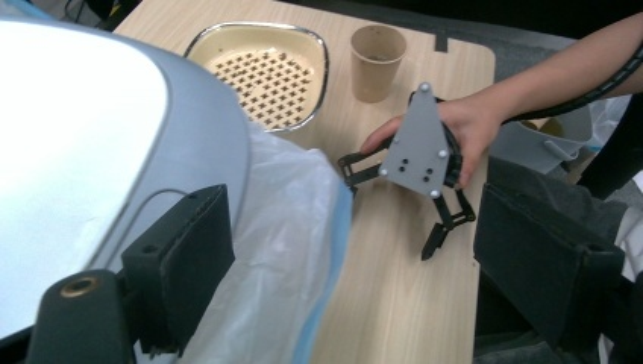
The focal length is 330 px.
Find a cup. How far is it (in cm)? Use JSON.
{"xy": [378, 43], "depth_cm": 44.2}
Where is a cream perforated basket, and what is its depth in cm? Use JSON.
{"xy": [266, 56], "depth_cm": 36.9}
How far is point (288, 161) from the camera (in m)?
0.16
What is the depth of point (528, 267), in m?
0.08
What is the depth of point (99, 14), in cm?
120.0
